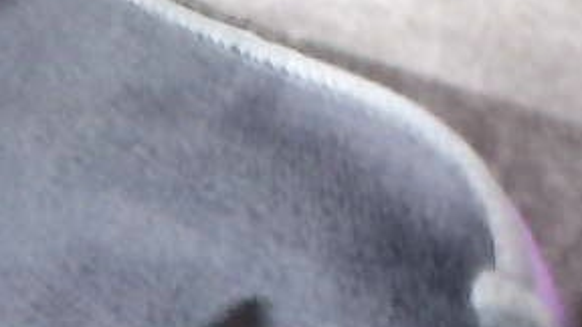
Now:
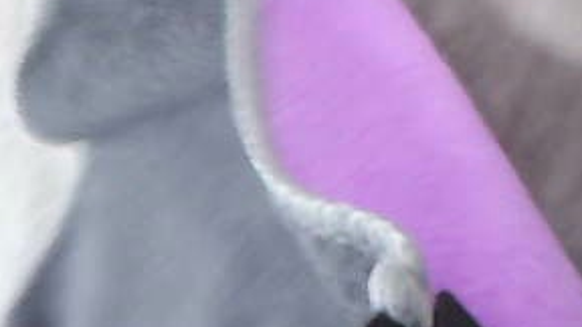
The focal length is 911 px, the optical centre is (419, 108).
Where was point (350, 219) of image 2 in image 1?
moved
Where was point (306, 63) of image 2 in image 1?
moved
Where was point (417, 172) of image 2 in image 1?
out of view
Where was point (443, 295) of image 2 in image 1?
on the gripper
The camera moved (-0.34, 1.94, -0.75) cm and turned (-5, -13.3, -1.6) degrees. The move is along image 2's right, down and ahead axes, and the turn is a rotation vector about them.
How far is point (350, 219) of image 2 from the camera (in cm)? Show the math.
Match in image 1: it moved, so can't triangulate
Depth ≈ 14.0 cm
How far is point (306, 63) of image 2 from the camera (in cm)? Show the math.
Match in image 1: it moved, so can't triangulate
Depth ≈ 18.4 cm
